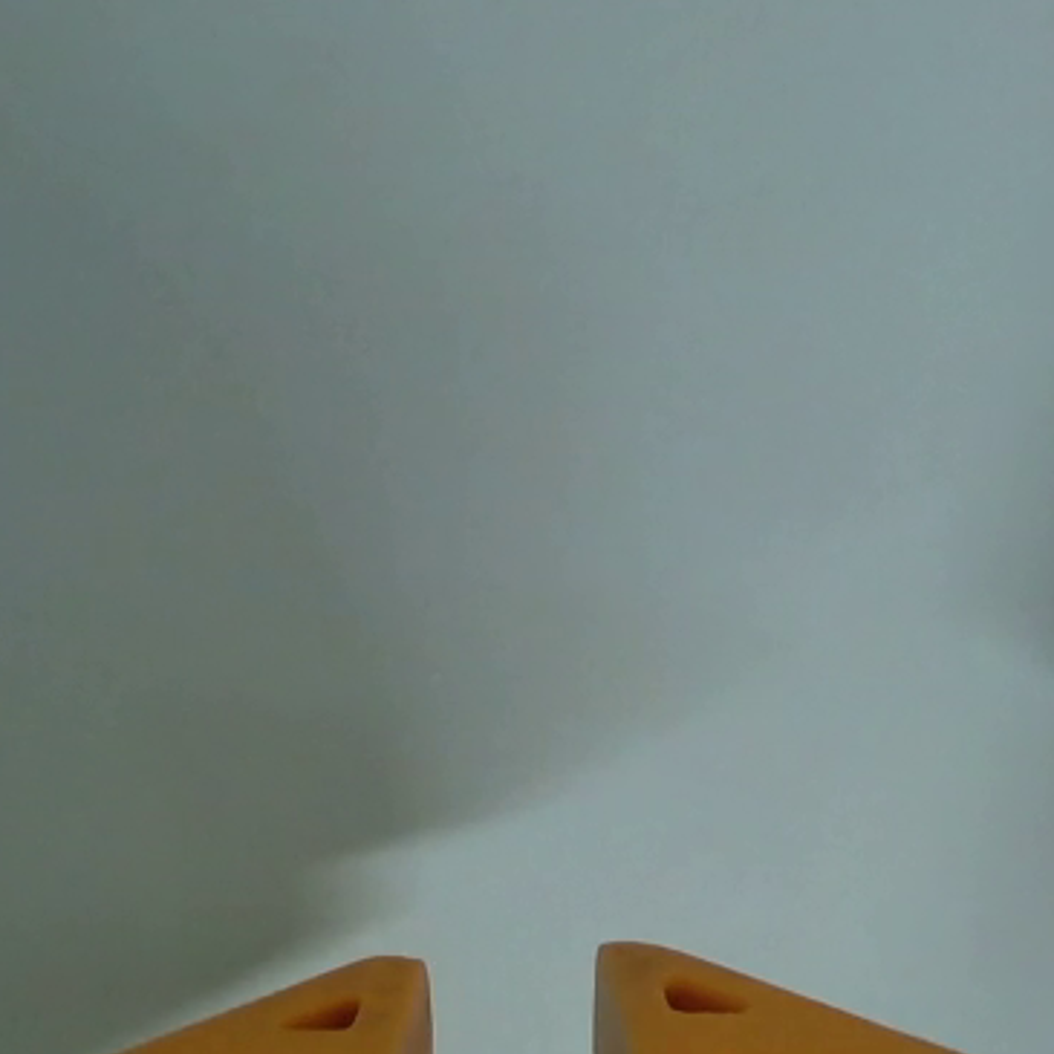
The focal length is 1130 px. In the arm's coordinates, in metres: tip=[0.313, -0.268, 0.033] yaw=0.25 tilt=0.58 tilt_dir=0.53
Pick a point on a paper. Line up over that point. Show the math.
Paper: pixel (515, 434)
Where the gripper would land: (413, 904)
Gap right in the image: about 0.010 m
Gap up in the image: about 0.044 m
Image right, in the arm's axes = (cos(yaw), sin(yaw)) = (cos(0.25), sin(0.25)) = (0.969, 0.247)
Image up, in the arm's axes = (-sin(yaw), cos(yaw)) = (-0.247, 0.969)
Move = gap right * image right + gap up * image up = 0.010 * (0.969, 0.247) + 0.044 * (-0.247, 0.969) = (-0.001, 0.045) m
New position = tip + move = (0.313, -0.268) + (-0.001, 0.045) = (0.312, -0.223) m
Distance to move = sqrt((-0.001)^2 + 0.045^2) = 0.045 m
Lined up before moving (within 0.02 m)? 0.045 >= 0.02, so no
